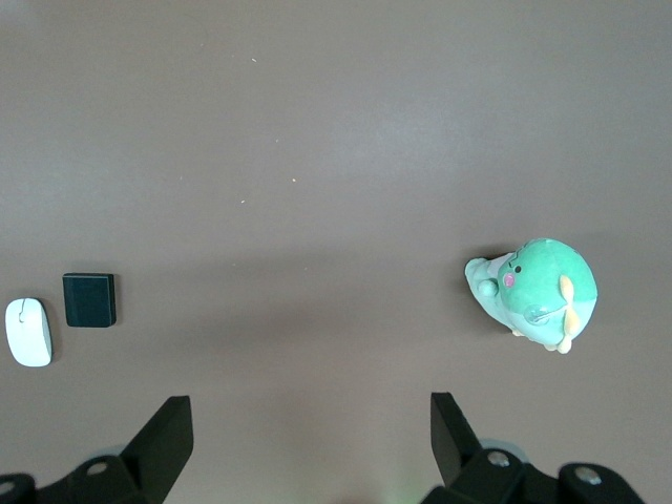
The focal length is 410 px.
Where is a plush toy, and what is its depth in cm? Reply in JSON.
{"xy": [546, 290], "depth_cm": 43.7}
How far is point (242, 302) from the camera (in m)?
0.628
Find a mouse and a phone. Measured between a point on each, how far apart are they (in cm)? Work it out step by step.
Mouse: pixel (28, 332), depth ~ 63.3 cm
Phone: pixel (88, 299), depth ~ 62.0 cm
Offset in the image plane ~ 11.6 cm
Depth offset = 63.3 - 62.0 = 1.3 cm
Distance = sqrt(offset in the image plane**2 + depth offset**2) = sqrt(11.6**2 + 1.3**2) = 11.7 cm
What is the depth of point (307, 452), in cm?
66.5
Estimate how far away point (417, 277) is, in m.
0.612
